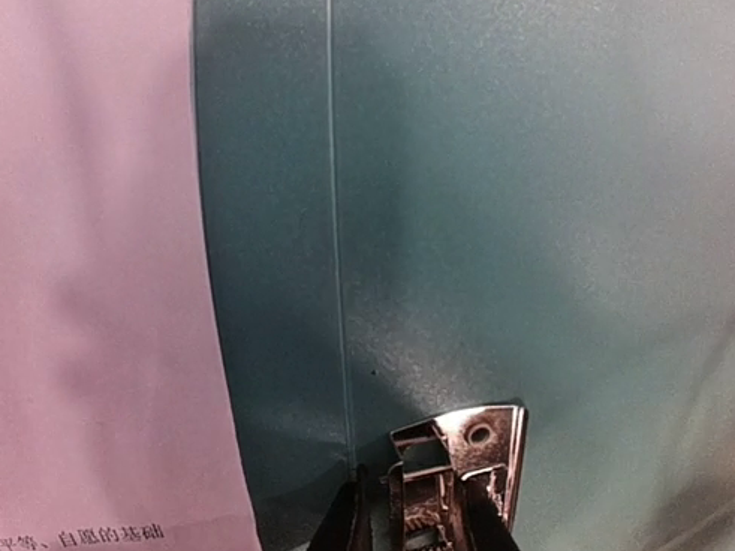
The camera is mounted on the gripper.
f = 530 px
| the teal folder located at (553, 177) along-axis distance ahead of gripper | 3 centimetres |
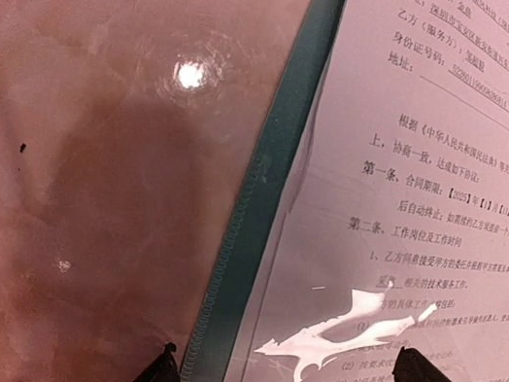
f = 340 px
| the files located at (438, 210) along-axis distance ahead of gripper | 4 centimetres |
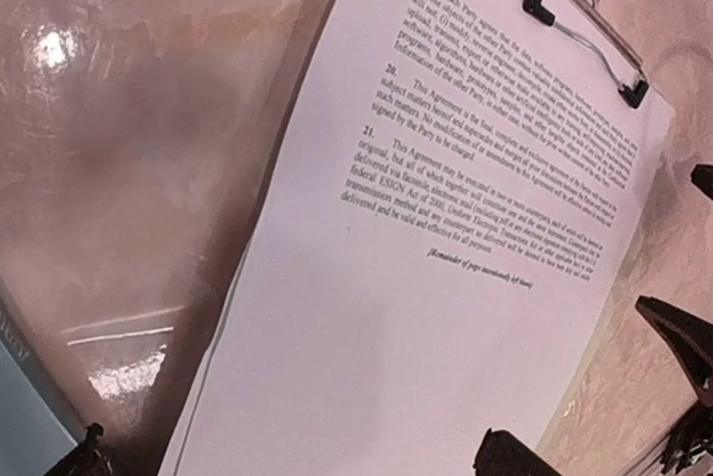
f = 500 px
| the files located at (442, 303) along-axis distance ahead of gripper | 9 centimetres |
